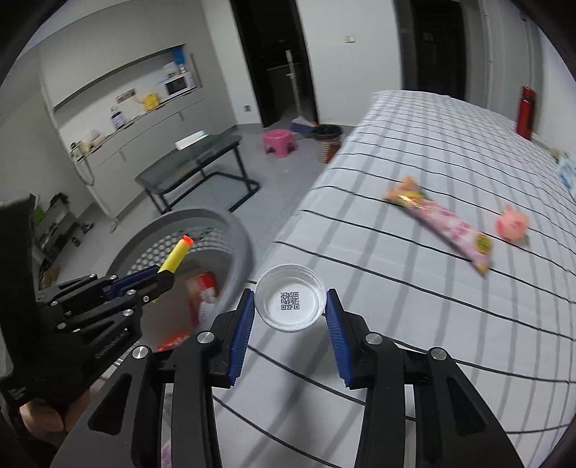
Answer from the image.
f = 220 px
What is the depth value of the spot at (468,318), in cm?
12.1 cm.
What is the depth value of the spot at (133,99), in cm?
160.5 cm.
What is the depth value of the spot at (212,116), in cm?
236.8 cm.
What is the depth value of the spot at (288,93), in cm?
266.7 cm.
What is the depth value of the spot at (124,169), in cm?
168.7 cm.
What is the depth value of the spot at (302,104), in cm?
228.3 cm.
